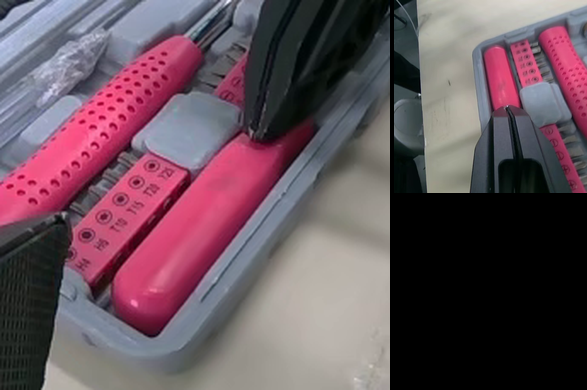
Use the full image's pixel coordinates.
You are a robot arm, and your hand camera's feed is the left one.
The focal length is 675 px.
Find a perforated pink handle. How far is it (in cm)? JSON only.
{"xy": [101, 135], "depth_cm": 21.2}
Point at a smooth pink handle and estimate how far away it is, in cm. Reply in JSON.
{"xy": [205, 219], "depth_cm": 18.6}
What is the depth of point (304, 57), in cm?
19.7
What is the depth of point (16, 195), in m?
0.194
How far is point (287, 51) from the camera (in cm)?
19.9
